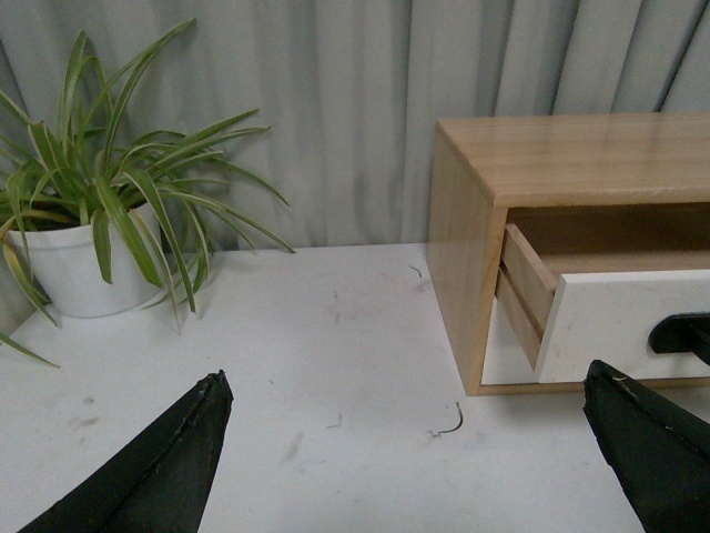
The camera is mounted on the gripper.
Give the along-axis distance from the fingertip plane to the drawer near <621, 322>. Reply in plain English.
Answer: Moving straight along its axis, the tool tip reaches the level of the drawer near <621, 322> after 13 centimetres.
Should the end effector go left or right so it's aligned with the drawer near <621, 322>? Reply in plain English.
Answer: To bring the tool in line with the drawer near <621, 322>, nudge it right.
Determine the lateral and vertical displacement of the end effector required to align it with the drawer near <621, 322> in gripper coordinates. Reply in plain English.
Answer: To center the drawer near <621, 322> on the tool axis, the gripper moves 15 centimetres to the right and 9 centimetres down.
